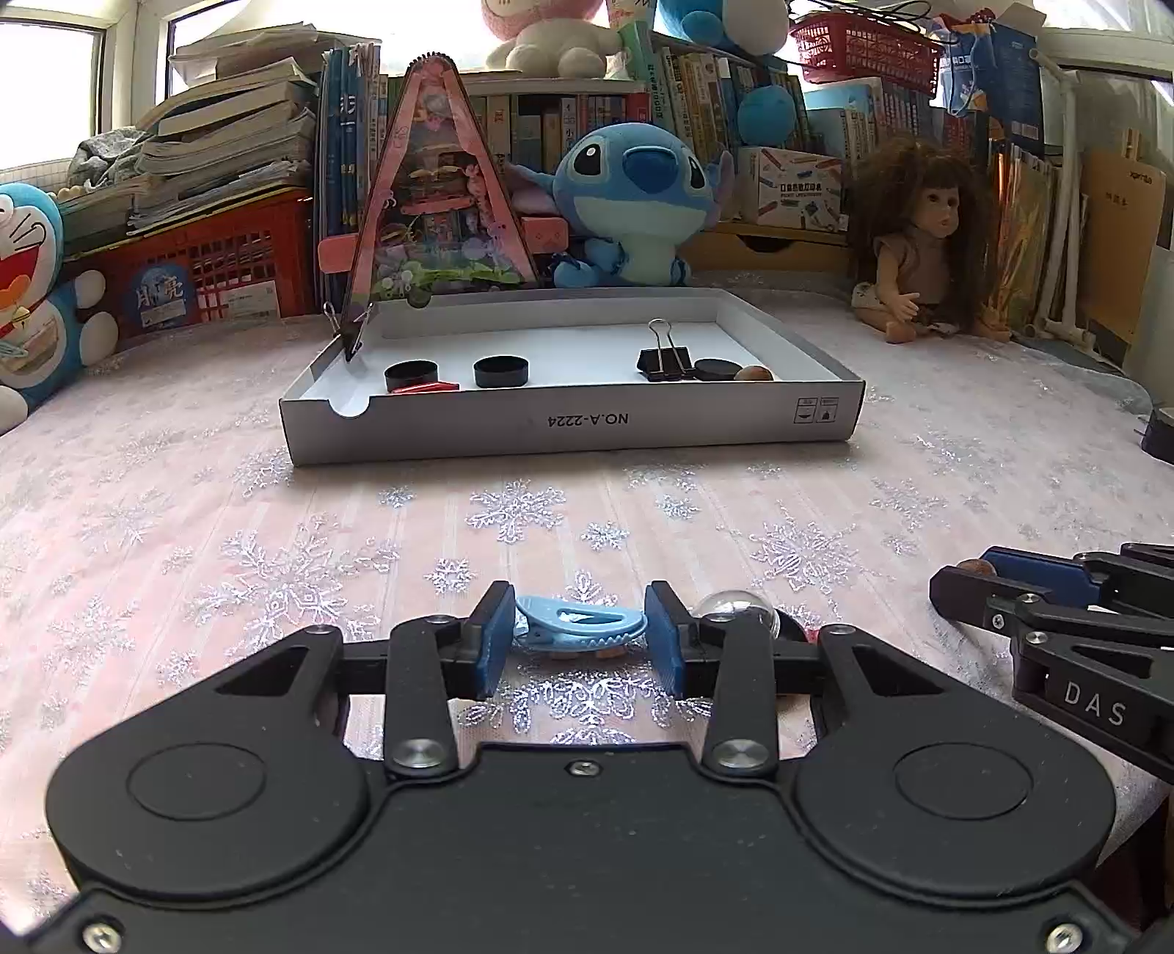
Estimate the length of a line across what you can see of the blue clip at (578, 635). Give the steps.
Physical size: about 1.5 cm
Opposite edges: (577, 654), (581, 602)
Size in the image = sqrt((581 - 577)^2 + (654 - 602)^2) = 52 px
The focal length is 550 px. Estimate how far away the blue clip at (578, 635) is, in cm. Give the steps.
Depth = focal length * physical size / size in the image = 550 * 1.5 / 52 = 15.9 cm
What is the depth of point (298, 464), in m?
0.25
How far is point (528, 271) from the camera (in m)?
0.45
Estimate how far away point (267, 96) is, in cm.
37.4
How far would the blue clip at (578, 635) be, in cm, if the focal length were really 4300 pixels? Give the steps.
Depth = focal length * physical size / size in the image = 4300 * 1.5 / 52 = 124.0 cm
